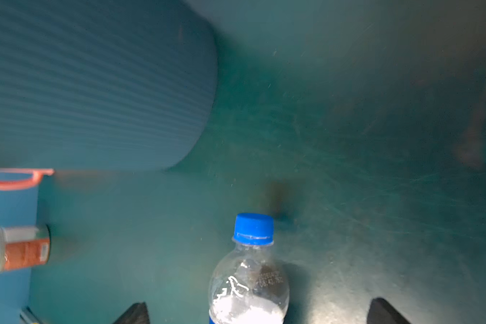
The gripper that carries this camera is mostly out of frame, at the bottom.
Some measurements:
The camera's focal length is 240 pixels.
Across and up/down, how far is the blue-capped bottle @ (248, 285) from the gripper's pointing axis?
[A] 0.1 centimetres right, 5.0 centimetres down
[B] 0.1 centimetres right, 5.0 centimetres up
A
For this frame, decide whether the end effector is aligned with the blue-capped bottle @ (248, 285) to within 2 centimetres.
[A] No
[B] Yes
A
